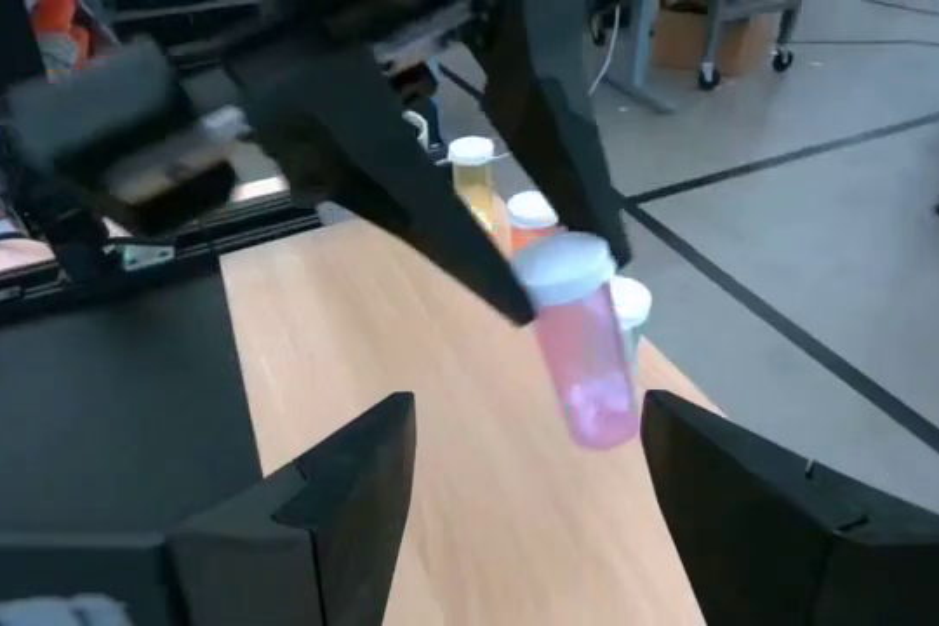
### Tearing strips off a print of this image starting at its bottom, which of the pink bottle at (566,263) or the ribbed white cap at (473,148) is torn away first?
The pink bottle

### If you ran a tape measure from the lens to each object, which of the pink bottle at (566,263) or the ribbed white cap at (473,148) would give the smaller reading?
The pink bottle

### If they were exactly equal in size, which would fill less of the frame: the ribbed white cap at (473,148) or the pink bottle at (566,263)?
The ribbed white cap

